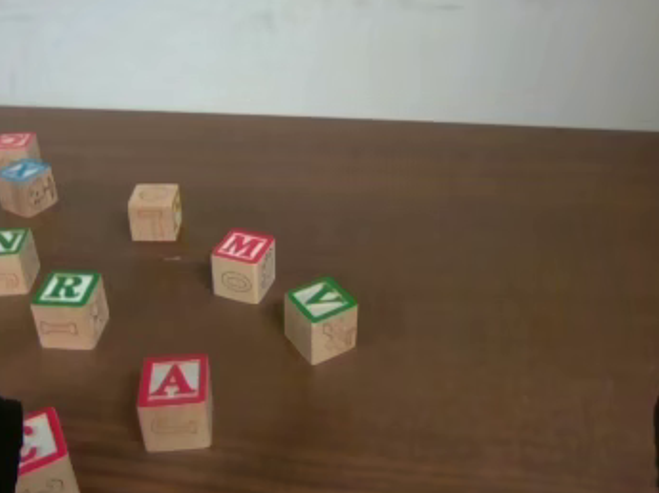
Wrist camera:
Q: In top-left-origin pixel coordinates, is the y of the cube at pixel (245, 255) minus the y of the block at pixel (172, 392) negative or positive?
A: negative
Q: With y pointing up, when moving the mouse from the cube at pixel (245, 255) to the block at pixel (172, 392), is the vertical offset positive or negative?
A: negative
Q: Which side of the block at pixel (172, 392) do I nudge, right or left, so it ends up farther from the middle of the image?
A: right
